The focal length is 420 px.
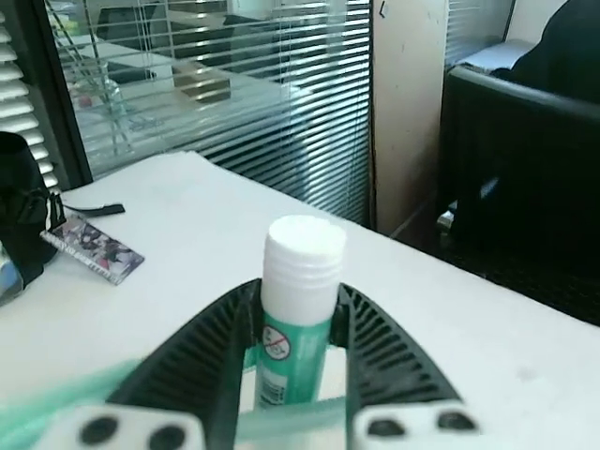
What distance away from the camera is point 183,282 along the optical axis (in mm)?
457

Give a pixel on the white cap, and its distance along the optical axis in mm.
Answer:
(304, 246), 118 mm

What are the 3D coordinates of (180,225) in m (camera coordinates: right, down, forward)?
(-0.167, 0.000, 0.544)

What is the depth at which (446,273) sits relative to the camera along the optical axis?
0.480m

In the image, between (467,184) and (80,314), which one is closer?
(80,314)

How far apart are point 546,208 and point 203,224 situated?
19.33 inches

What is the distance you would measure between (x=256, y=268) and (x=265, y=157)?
0.484m

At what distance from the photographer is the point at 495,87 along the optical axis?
52.3 cm

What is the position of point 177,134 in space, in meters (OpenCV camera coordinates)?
(-0.235, -0.161, 0.751)

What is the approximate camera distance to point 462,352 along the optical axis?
0.388 metres

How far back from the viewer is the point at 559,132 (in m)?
0.524

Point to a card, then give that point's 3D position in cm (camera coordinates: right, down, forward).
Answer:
[93,247], at (-23.4, 2.4, 45.8)

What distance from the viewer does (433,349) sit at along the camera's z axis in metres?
0.391

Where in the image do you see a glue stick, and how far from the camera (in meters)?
[297,329], 0.125 meters

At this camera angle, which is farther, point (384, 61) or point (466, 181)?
point (384, 61)

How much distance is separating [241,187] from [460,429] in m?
0.572

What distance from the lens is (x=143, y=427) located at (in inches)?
2.92

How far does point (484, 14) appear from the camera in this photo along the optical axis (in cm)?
138.0

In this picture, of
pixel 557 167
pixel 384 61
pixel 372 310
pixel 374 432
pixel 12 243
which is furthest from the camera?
pixel 384 61

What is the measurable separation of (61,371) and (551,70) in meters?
0.682
